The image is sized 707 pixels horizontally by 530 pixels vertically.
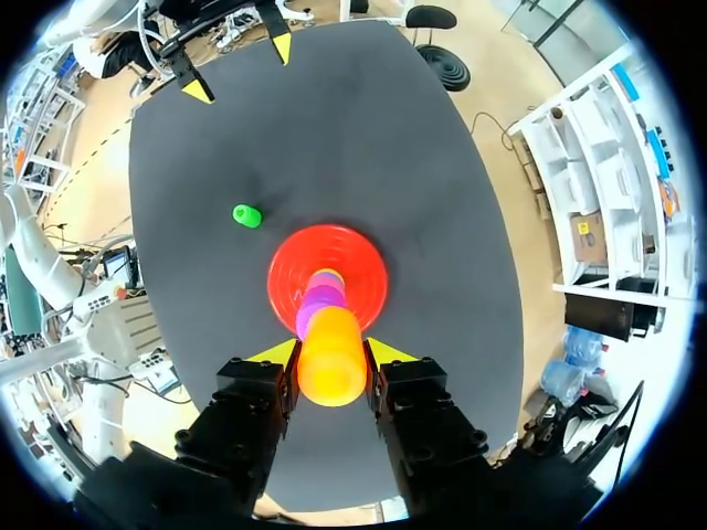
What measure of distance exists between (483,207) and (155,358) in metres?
0.795

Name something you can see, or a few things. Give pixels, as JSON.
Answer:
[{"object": "orange cylinder", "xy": [333, 354]}]

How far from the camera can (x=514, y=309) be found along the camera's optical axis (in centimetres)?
34.2

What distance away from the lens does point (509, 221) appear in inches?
41.40

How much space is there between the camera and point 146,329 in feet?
1.504

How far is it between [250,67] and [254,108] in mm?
126

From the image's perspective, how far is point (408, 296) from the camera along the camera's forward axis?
340mm

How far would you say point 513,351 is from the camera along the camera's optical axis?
342 mm

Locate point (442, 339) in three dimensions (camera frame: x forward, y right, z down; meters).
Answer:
(0.341, 0.168, 0.134)

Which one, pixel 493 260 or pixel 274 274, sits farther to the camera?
pixel 493 260

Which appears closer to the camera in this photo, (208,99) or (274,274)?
(208,99)

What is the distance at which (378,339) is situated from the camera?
340 millimetres

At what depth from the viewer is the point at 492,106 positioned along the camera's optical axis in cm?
103.4

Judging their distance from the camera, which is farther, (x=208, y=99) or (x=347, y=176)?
(x=347, y=176)

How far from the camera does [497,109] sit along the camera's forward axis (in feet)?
3.389

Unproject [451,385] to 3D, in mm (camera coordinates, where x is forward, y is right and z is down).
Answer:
(341, 200, 232)

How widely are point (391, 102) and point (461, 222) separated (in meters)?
0.240

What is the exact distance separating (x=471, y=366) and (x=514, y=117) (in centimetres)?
163.7
